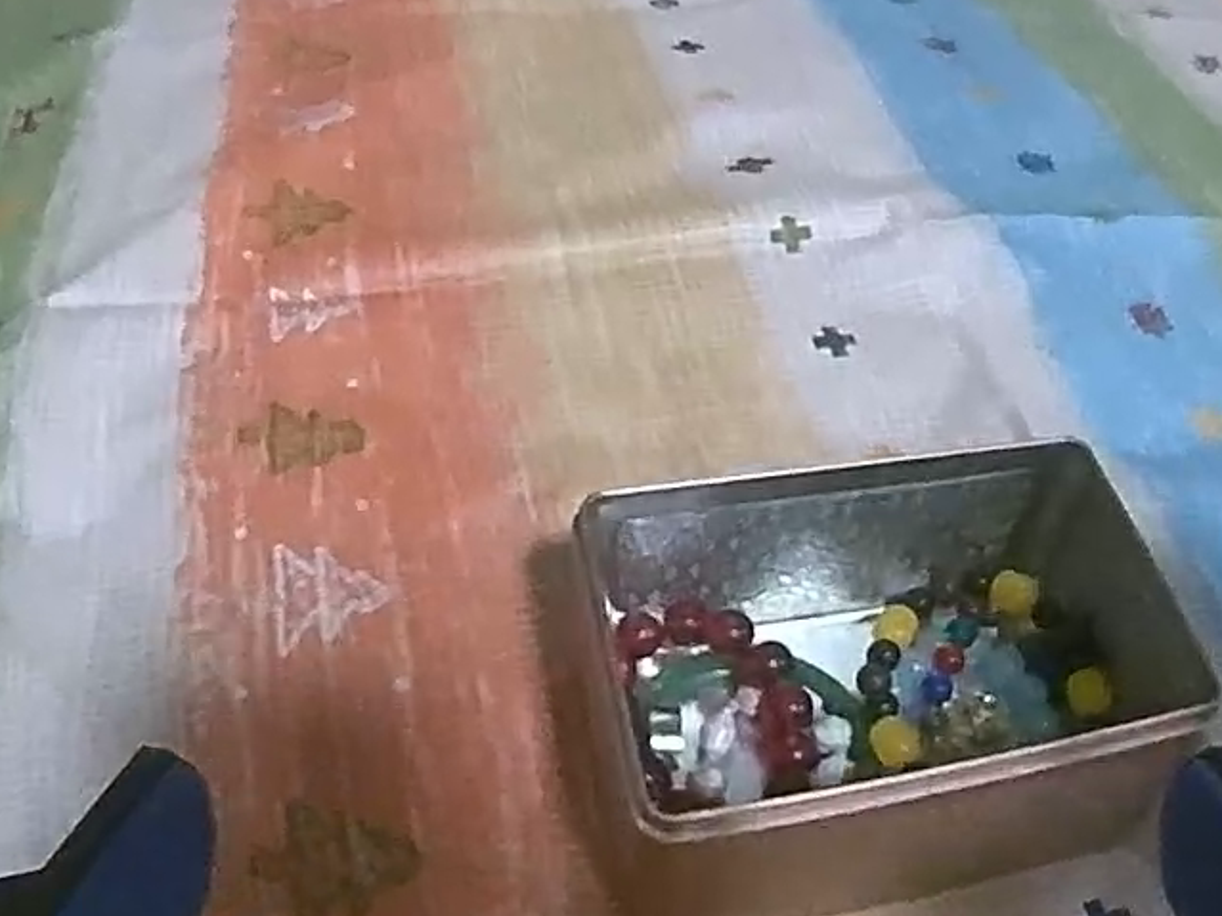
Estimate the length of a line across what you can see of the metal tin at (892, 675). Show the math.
Actual size ≈ 11.1 cm
Endpoints: (862, 464), (923, 893)
Apparent size = sqrt((923 - 862)^2 + (893 - 464)^2) = 433 px
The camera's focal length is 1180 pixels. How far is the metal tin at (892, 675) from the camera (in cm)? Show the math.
Distance from the camera = focal length * actual size / apparent size = 1180 * 11.1 / 433 = 30.2 cm
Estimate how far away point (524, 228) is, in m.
0.456
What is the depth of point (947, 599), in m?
0.338
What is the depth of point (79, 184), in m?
0.452
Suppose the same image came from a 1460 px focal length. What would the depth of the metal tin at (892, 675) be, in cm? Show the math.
Distance from the camera = focal length * actual size / apparent size = 1460 * 11.1 / 433 = 37.4 cm
